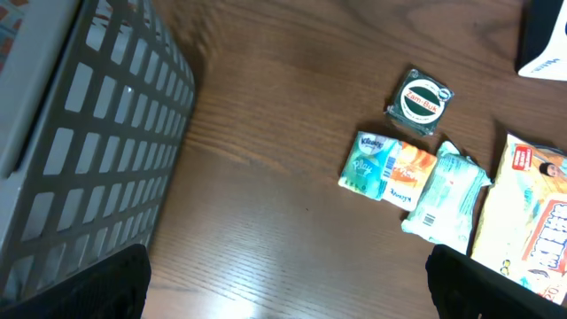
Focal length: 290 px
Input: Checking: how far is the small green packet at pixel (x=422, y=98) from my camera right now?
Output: About 35.8cm
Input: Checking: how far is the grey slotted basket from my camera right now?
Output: About 19.1cm
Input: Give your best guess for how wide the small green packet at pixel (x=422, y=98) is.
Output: About 6.3cm
